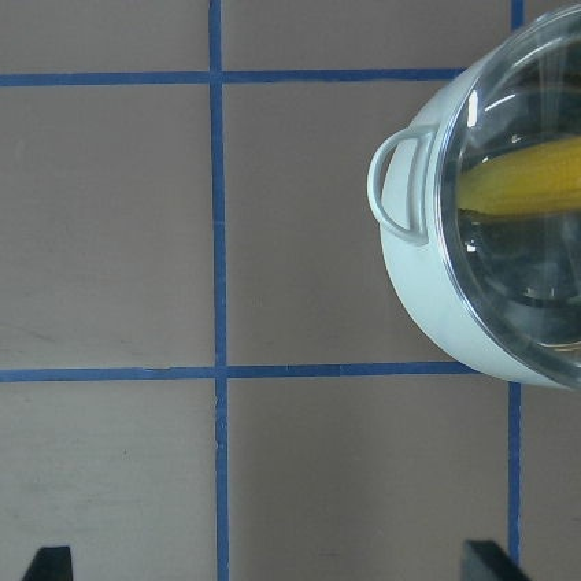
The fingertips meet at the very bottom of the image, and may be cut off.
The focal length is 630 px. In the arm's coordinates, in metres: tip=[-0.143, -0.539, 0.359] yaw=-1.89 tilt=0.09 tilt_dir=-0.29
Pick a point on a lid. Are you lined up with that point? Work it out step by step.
Lid: pixel (541, 181)
Where the gripper would land: (229, 393)
Error right in the picture ≈ 0.210 m
Error up in the picture ≈ 0.152 m
Picture right, in the arm's axes = (cos(yaw), sin(yaw)) = (cos(-1.89), sin(-1.89)) = (-0.314, -0.949)
Picture up, in the arm's axes = (-sin(yaw), cos(yaw)) = (0.949, -0.314)
Move = error right * picture right + error up * picture up = 0.210 * (-0.314, -0.949) + 0.152 * (0.949, -0.314) = (0.078, -0.247) m
Target = tip + move = (-0.143, -0.539) + (0.078, -0.247) = (-0.065, -0.786) m
Distance to move = sqrt(0.078^2 + (-0.247)^2) = 0.259 m
Lined up (within 0.02 m)? 0.259 >= 0.02, so no
